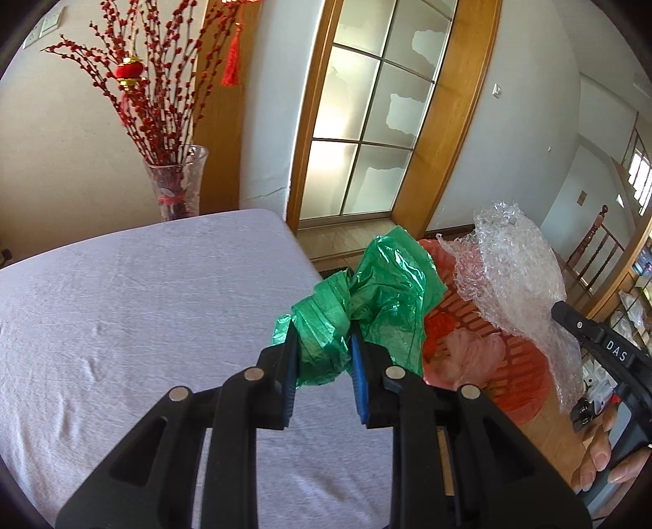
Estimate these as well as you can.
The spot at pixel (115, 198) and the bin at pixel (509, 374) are 1117 mm apart.
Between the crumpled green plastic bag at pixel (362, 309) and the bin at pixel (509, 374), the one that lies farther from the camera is the bin.
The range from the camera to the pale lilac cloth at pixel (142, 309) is 193 mm.
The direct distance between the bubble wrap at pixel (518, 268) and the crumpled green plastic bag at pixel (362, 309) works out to 159 mm.
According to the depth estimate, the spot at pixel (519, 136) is 1453 mm from the camera.
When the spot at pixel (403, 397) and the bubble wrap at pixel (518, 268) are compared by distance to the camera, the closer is the spot at pixel (403, 397).
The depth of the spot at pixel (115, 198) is 600 mm.
